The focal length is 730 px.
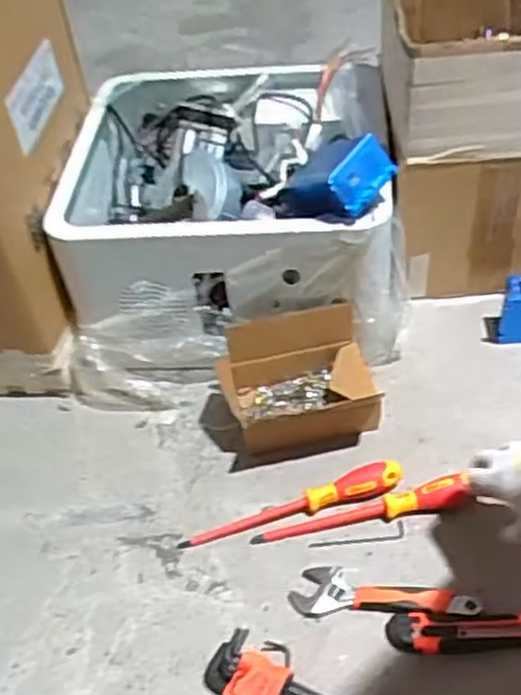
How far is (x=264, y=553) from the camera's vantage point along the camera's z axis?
756mm

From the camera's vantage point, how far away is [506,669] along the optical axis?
63.0cm

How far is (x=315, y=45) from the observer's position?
60.97 inches

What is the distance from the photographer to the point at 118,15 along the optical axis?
1.62 m

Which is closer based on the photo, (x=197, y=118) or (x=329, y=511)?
(x=329, y=511)

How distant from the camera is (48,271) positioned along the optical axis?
0.87 m

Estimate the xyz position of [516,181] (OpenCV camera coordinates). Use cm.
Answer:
(30.6, -18.8, 92.3)

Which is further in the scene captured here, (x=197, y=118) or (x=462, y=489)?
(x=197, y=118)

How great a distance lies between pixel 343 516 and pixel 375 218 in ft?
1.06

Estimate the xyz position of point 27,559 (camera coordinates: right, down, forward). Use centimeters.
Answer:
(-25.1, 23.0, 77.3)

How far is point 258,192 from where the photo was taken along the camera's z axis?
0.96 meters

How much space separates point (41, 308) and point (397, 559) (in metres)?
0.49

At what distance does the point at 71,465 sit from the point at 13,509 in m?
0.09

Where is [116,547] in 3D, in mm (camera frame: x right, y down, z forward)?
(-156, 217, 776)

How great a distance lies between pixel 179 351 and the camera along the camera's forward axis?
940 millimetres

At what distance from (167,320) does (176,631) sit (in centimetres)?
38.1

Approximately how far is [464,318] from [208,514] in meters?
0.45

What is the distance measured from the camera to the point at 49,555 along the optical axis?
2.550ft

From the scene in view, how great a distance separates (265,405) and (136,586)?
10.74 inches

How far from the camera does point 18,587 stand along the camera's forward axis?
750 millimetres
